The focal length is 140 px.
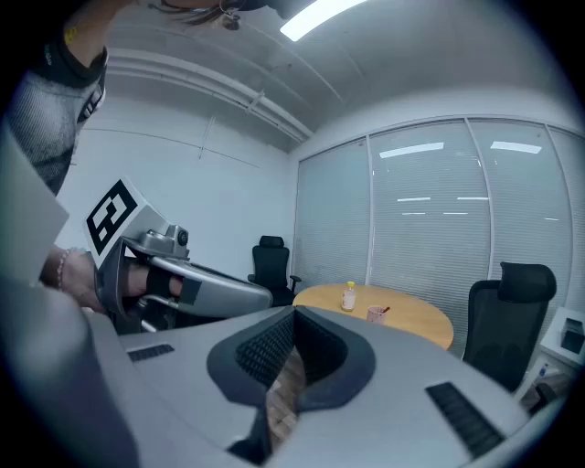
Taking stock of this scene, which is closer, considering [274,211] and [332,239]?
[332,239]

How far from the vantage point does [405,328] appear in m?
0.498

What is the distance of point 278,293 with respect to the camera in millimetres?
1713

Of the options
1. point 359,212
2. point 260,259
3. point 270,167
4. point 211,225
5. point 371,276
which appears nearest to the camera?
point 371,276

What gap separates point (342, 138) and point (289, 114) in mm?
806

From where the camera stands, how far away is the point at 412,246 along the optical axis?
39.67 inches

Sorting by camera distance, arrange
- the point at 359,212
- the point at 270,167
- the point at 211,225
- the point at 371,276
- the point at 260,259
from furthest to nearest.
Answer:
1. the point at 270,167
2. the point at 260,259
3. the point at 211,225
4. the point at 359,212
5. the point at 371,276

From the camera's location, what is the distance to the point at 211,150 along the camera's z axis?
151.5cm

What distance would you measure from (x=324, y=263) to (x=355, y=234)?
534 mm

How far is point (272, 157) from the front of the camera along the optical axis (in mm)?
2108

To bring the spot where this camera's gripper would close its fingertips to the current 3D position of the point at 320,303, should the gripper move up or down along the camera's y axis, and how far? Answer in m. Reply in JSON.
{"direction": "down", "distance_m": 0.394}

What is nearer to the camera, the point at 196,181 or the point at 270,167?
the point at 196,181

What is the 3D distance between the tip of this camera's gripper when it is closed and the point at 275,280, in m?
1.920

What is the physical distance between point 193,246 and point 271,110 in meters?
2.029

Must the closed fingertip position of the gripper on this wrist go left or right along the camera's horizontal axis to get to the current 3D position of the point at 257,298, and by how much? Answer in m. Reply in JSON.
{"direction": "left", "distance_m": 0.026}

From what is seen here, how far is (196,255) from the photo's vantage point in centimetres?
146.4

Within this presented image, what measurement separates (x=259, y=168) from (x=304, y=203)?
88.9 centimetres

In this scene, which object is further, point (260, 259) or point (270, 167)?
point (270, 167)

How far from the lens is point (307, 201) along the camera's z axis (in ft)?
6.380

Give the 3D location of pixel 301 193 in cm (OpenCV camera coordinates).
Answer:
(10.8, -62.9, 204.5)

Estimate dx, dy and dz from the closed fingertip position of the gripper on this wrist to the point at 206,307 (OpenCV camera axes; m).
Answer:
(-0.066, 0.007, -0.011)

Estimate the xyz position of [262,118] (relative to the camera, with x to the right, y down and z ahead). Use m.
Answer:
(-0.437, -1.629, 1.573)

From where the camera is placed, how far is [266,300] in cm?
12.0

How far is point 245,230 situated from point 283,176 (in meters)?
1.121

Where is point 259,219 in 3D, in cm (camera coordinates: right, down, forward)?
(-51.2, -21.7, 198.2)

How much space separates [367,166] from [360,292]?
4.276 feet

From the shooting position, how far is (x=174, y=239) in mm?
131
